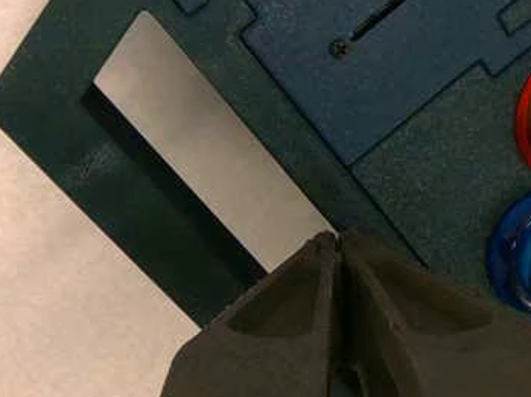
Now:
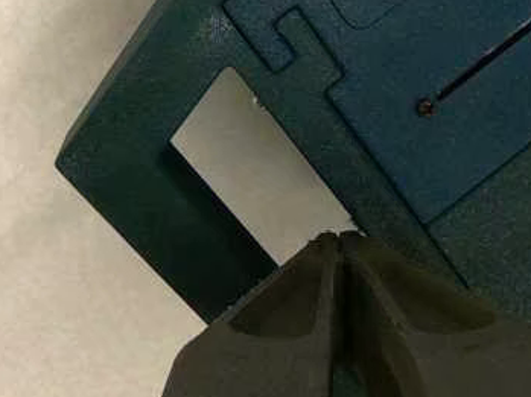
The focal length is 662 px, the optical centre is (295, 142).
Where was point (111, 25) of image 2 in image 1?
hidden
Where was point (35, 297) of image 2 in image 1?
[4, 272]
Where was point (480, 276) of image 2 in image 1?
[407, 217]
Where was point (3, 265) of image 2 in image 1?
out of view
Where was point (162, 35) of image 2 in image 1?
out of view
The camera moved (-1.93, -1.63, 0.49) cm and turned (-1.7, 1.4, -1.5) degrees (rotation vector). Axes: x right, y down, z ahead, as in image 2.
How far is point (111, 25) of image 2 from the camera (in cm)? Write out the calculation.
In image 1: hidden, so can't triangulate
Depth ≈ 19.7 cm
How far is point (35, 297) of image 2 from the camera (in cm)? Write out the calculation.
In image 1: (4, 272)
Lens distortion: small
With the camera's turn undone = (4, 272) rotated by (1.7, -1.4, 1.5) degrees = (-17, 245)
Parallax in x = -17 − 35 = -52 px
Pixels from centre = -17 − 295 = -312 px
Depth = (focal length × move right − pixels from centre × move ahead) ÷ parallax = (662 × (-1.93) − (-312) × 0.49) ÷ (-52) = (-1277.66 − (-152.88)) ÷ (-52) = -1124.78 ÷ (-52) = 21.6 cm
